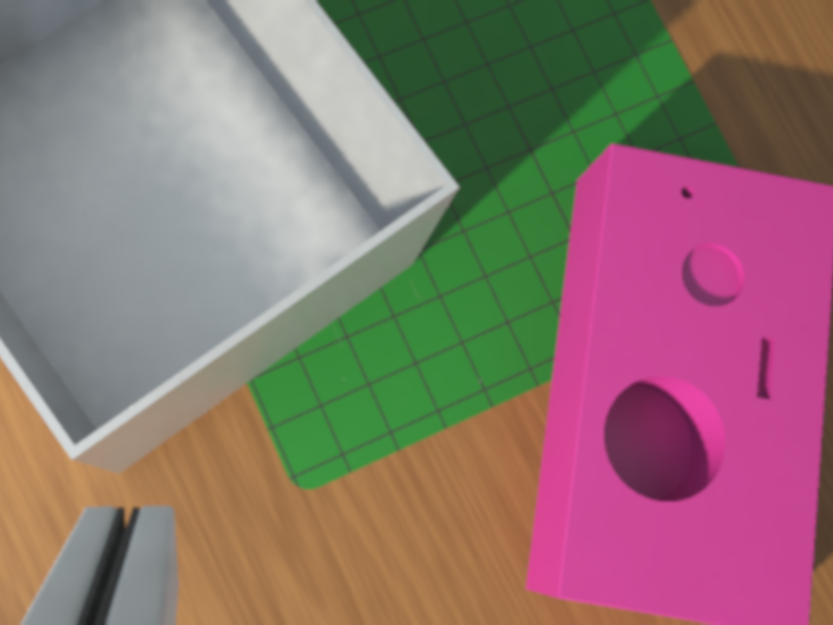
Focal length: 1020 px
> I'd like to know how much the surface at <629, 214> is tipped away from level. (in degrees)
0
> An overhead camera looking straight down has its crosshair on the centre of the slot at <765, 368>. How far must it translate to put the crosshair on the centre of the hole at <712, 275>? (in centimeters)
4.2
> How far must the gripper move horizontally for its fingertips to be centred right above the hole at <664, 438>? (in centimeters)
17.3
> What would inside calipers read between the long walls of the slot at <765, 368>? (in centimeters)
0.5
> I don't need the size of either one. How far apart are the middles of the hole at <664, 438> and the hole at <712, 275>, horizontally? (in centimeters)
6.9
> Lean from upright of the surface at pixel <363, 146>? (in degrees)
0
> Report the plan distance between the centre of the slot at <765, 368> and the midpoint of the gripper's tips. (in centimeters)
22.1
